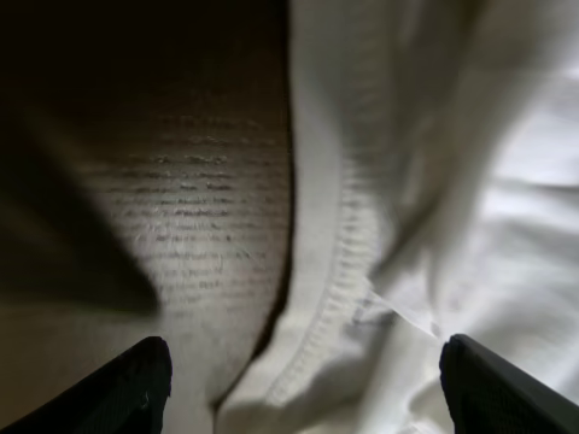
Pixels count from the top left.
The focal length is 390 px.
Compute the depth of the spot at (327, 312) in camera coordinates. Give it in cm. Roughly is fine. 11cm
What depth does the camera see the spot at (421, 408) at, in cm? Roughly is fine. 13cm
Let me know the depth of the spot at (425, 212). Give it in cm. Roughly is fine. 11cm
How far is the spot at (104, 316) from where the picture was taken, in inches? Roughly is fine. 4in
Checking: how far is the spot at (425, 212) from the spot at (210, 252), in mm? 58mm
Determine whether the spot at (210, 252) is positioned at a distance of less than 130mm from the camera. yes
